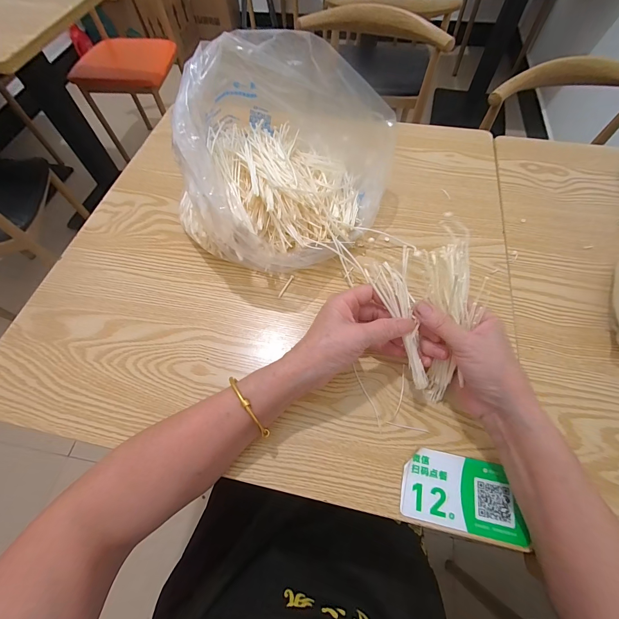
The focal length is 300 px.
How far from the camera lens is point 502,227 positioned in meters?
0.42

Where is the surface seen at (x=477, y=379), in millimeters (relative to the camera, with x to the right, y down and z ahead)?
(138, 57, 250)

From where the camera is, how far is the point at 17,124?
1685 mm

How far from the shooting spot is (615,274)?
1.200 feet

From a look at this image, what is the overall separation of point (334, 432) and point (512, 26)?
1.96 meters

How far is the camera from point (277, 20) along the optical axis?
170.5cm

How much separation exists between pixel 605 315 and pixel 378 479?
32.8cm

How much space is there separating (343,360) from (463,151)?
1.461ft

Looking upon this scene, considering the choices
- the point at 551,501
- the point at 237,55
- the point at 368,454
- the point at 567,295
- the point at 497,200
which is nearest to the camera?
the point at 551,501

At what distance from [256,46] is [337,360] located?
0.35m

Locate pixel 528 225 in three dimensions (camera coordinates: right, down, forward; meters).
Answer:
(0.305, -0.117, 0.425)

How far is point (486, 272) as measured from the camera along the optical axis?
1.282 ft

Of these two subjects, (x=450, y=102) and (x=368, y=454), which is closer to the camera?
(x=368, y=454)

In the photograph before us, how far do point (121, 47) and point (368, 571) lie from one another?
2.11 m

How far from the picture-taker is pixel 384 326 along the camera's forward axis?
283 mm

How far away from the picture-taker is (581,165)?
1.555 feet

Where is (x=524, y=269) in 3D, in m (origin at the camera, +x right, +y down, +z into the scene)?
(0.275, -0.051, 0.389)

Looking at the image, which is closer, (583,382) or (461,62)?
(583,382)

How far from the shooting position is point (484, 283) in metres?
0.38

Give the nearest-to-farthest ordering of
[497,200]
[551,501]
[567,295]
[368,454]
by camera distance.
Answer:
[551,501]
[368,454]
[567,295]
[497,200]

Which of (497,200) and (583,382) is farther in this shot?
(497,200)

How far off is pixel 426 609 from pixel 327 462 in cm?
28.3

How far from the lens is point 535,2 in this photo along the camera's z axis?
1707 mm
